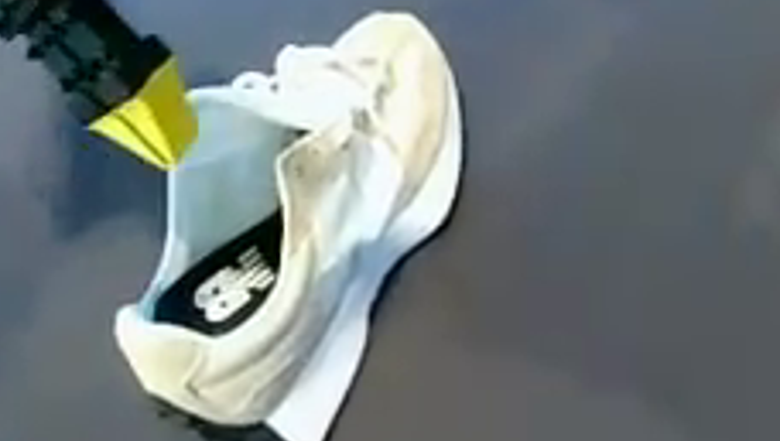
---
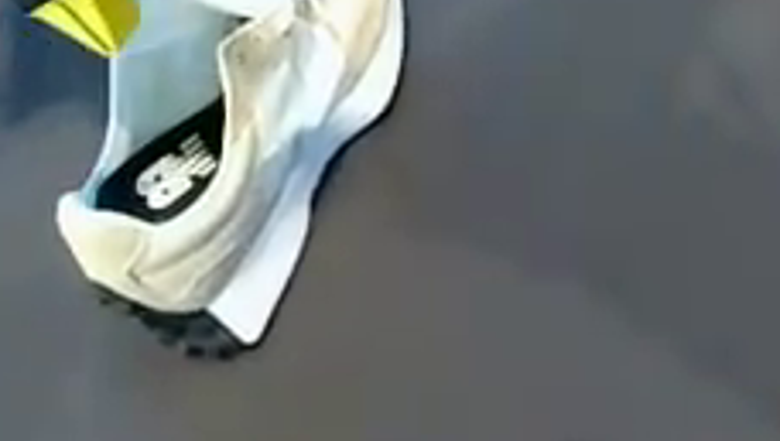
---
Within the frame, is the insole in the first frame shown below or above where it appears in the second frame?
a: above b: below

b

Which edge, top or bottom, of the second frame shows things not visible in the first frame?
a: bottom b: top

a

